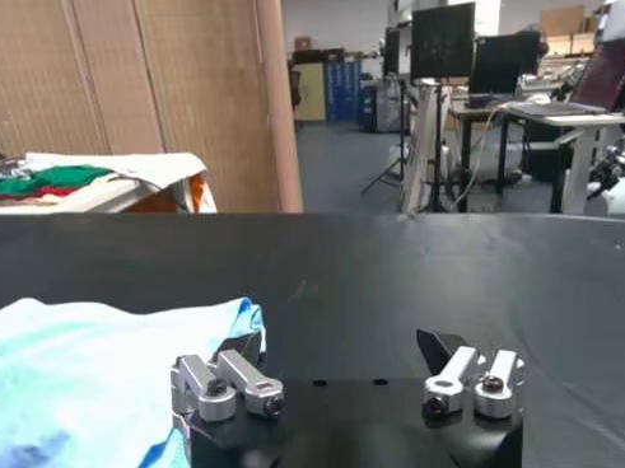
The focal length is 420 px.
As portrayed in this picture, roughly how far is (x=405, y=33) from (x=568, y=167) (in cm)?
139.0

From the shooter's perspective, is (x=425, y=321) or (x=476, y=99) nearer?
(x=425, y=321)

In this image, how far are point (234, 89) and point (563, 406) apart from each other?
1.892 metres

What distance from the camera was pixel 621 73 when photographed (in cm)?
140.8

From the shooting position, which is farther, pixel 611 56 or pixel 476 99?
pixel 476 99

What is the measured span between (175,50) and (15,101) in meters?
0.893

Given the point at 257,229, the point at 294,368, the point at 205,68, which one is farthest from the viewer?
the point at 205,68

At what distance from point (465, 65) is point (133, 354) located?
2.048 m

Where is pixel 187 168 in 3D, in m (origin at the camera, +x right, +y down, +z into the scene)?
(-0.375, -0.197, 1.270)

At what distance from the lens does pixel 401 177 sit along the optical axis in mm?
3693

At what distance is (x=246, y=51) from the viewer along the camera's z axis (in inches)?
74.17

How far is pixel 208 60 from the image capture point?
1.850 metres

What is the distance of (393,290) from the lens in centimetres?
44.4

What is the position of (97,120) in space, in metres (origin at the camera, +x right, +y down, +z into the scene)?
(-1.106, -0.585, 2.173)

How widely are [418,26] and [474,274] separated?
1.981 m

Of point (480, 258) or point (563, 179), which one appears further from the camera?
point (563, 179)

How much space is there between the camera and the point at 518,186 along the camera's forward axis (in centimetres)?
337.8

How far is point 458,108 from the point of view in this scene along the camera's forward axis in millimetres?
2225

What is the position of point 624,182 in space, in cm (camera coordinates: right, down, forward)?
(189.0, -31.2, 248.2)

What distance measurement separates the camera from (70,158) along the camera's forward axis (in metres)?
1.056

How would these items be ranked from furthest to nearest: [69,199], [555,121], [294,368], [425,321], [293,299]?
[555,121] → [69,199] → [293,299] → [425,321] → [294,368]

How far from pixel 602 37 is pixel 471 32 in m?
0.985

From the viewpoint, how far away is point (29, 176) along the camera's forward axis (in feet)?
3.091
